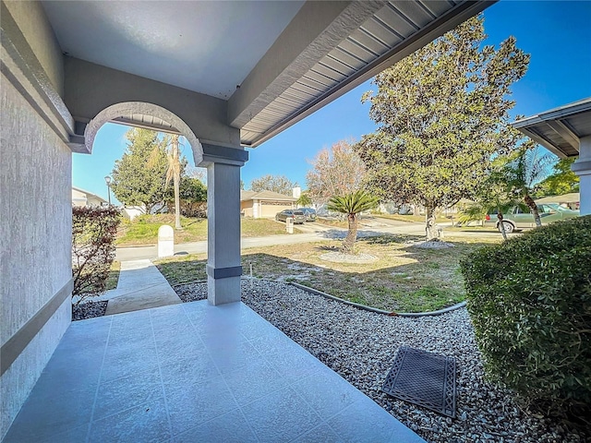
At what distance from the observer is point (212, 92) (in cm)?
366

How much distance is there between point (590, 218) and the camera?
7.15ft

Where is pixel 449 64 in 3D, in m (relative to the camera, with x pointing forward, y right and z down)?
(10.63, 6.47, -6.63)

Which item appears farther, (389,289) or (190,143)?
(389,289)

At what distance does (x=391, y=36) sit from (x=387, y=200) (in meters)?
10.7

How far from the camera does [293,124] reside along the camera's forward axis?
4008mm

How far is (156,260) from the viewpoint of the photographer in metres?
8.40

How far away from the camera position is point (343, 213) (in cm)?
916

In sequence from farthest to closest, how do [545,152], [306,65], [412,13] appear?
[545,152]
[306,65]
[412,13]

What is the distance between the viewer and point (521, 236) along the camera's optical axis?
2234 mm

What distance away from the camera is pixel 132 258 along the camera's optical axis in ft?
28.6

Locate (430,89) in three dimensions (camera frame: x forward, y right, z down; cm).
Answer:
(1084, 580, -568)

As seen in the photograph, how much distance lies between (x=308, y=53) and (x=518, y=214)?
10.4m

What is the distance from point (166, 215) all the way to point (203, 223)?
7.43ft

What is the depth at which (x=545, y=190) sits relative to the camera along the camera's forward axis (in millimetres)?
6691

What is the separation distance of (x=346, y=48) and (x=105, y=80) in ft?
9.44

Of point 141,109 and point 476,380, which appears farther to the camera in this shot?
point 141,109

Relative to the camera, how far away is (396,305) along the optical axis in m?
4.35

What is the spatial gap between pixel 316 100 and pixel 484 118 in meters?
10.7

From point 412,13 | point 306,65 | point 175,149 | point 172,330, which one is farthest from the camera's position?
point 175,149

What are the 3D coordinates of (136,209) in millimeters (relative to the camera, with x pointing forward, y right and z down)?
(17078, -10767, -780)

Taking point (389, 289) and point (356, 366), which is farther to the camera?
point (389, 289)

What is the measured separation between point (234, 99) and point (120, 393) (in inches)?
141
